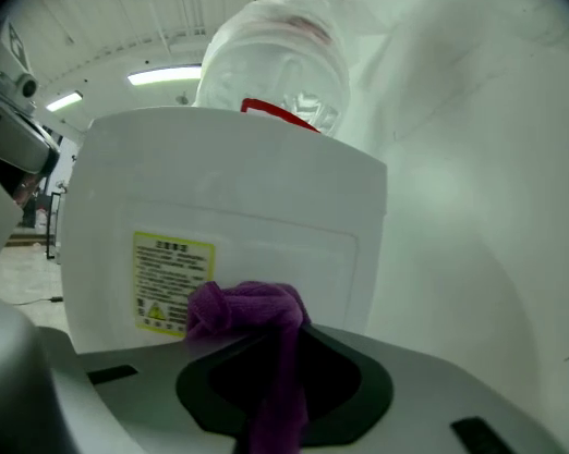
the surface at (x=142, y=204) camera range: 9 centimeters
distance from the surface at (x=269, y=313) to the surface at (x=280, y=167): 10 centimeters
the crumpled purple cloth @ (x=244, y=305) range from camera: 10 centimeters
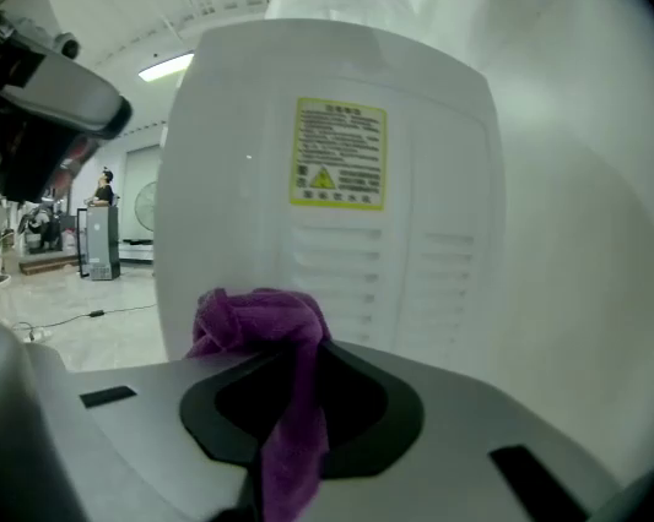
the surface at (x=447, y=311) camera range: 14 centimeters
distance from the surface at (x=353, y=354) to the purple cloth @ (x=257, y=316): 5 centimeters
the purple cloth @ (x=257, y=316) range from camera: 10 centimeters
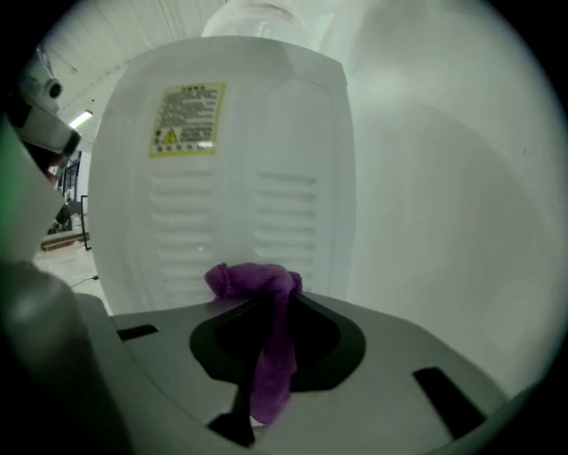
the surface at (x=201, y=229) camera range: 9 centimeters
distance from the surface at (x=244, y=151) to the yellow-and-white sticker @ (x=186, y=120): 5 centimeters
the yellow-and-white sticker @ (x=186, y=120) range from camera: 7 centimeters
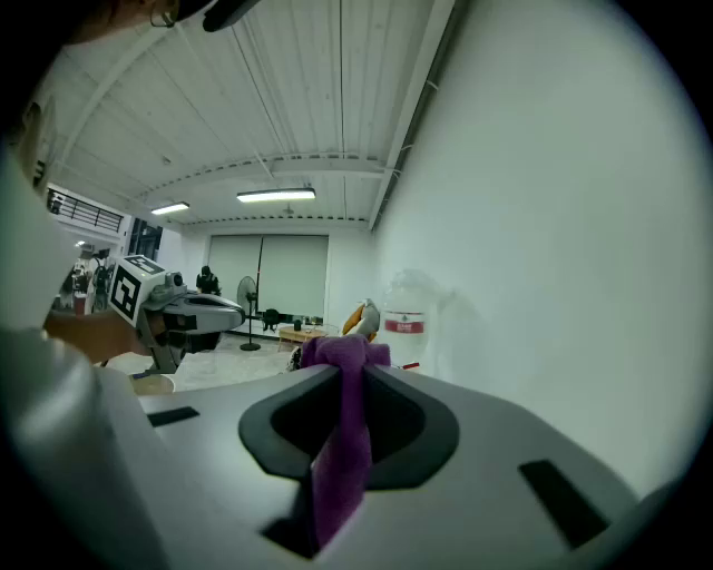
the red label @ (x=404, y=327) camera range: 79 centimeters
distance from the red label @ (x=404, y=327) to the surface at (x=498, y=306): 42 centimeters
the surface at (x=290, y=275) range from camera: 406 centimeters
